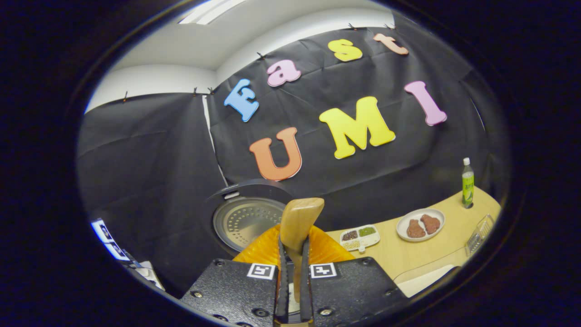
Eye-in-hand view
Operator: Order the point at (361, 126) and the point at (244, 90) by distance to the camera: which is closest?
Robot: The point at (361, 126).
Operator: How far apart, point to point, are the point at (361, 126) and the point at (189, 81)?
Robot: 1.929 m.
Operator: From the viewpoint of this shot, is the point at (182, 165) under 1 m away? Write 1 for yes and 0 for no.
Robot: 1
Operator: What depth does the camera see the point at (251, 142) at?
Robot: 0.856 m.
